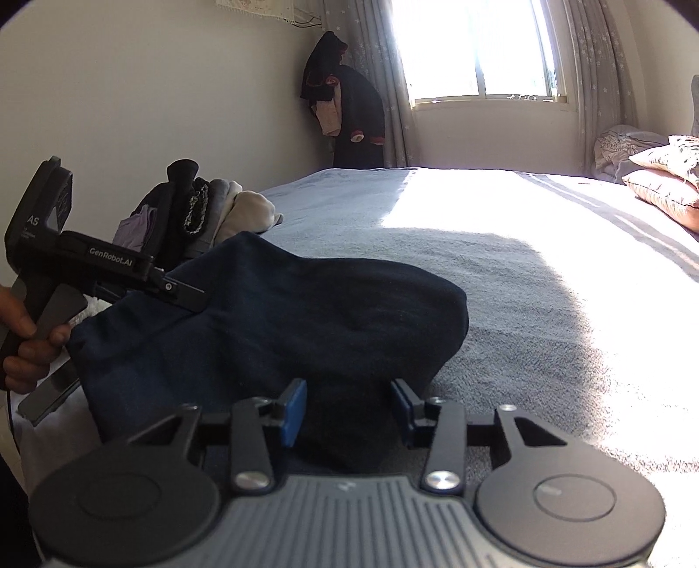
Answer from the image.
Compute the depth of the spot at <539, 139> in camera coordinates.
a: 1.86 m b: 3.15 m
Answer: a
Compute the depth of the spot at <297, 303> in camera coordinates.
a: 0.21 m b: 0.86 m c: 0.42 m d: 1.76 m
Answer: a
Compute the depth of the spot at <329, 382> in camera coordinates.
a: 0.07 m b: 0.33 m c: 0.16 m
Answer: c
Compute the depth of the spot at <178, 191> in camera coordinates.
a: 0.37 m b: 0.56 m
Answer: b
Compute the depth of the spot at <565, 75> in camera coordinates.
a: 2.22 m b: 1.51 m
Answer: b
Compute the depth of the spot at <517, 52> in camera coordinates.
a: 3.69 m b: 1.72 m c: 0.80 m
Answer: b
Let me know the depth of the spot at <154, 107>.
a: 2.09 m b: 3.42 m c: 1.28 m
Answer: c
